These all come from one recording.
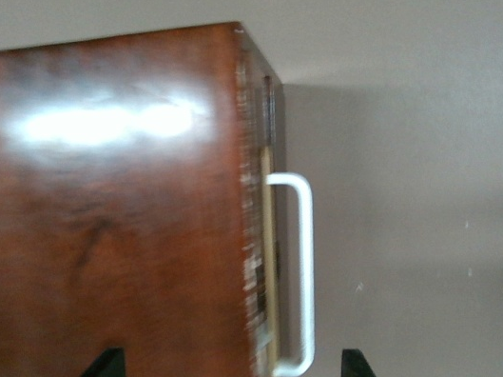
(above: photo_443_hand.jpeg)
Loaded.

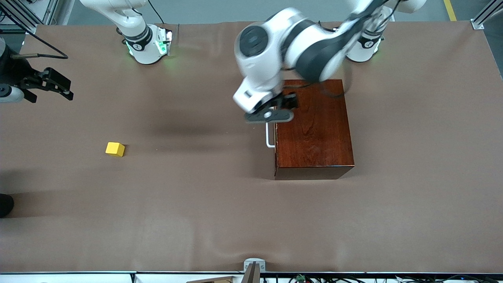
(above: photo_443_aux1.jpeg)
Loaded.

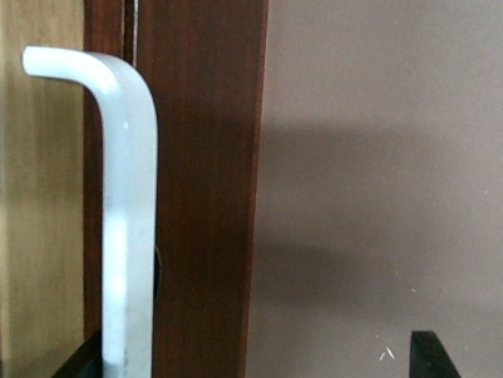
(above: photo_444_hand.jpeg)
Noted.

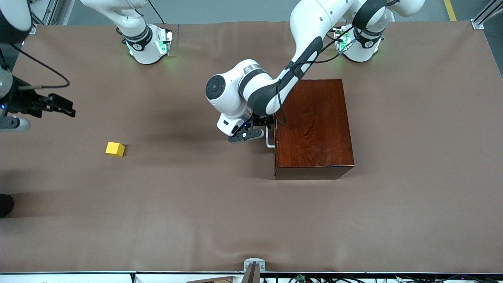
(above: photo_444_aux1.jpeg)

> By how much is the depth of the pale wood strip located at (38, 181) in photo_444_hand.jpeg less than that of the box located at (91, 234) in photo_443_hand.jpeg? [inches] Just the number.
4.8
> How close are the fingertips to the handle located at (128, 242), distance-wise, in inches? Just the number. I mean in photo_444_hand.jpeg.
2.8
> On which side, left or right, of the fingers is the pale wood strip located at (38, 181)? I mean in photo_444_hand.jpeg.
left
